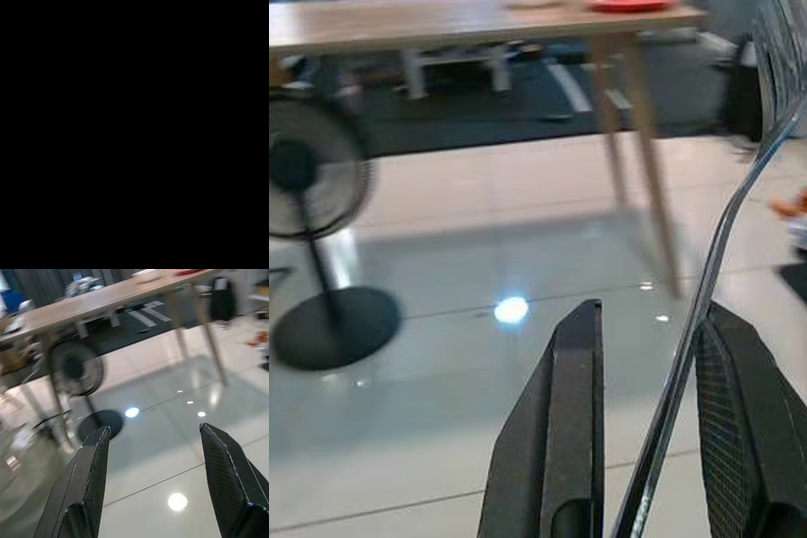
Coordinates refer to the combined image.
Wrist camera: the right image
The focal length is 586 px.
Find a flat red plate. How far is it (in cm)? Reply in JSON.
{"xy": [633, 2], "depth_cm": 113.1}
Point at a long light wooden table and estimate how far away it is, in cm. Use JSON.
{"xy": [378, 28], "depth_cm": 108.4}
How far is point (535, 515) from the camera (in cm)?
6.5
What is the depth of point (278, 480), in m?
0.99
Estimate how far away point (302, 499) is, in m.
0.96
